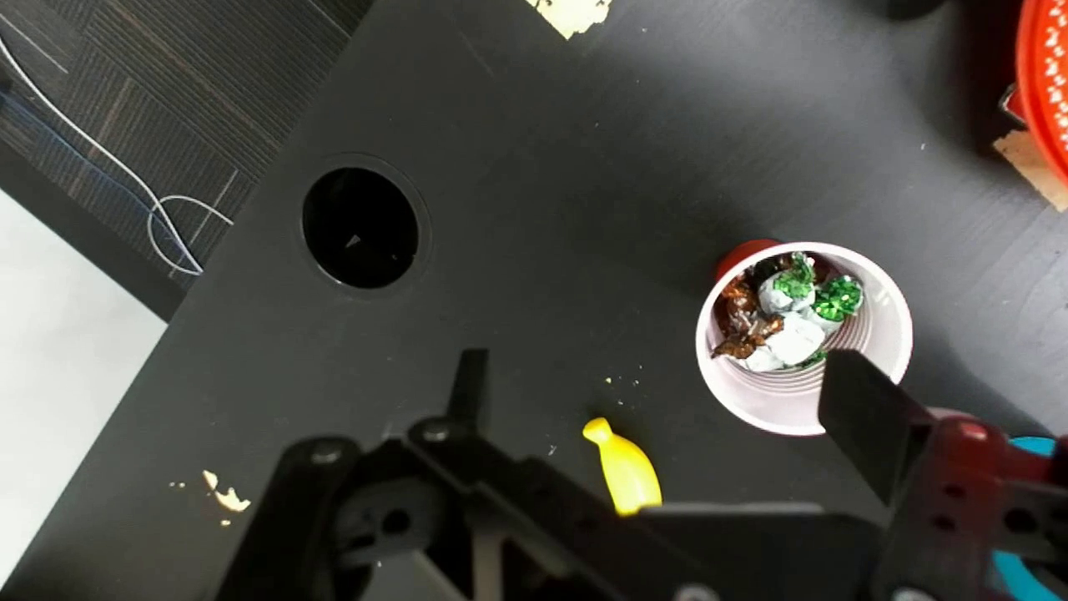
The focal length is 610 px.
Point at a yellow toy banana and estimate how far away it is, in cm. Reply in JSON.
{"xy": [623, 472], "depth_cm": 36.6}
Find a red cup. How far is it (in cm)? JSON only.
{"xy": [781, 406], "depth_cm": 26.5}
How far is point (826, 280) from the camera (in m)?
0.269
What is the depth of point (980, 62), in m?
0.283
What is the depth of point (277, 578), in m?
0.080
